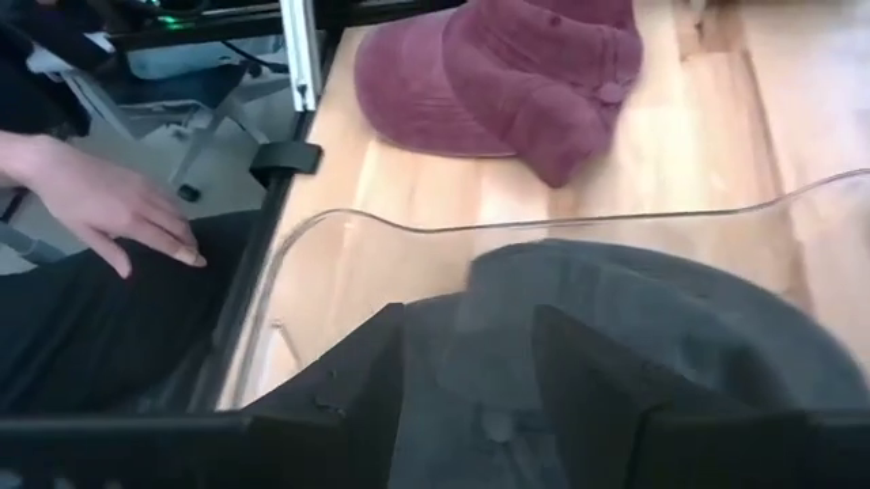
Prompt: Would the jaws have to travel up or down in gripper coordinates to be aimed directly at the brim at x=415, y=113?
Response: Up

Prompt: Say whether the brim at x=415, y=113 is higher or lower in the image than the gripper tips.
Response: Higher

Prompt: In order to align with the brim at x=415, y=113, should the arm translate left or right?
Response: Left

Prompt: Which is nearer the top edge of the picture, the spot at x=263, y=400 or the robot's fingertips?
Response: The robot's fingertips

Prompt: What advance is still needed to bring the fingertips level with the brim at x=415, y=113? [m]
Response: 0.241 m

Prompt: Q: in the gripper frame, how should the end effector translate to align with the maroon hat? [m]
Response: Right by 0.031 m, then up by 0.059 m

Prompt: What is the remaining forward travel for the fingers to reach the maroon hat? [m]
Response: 0.211 m

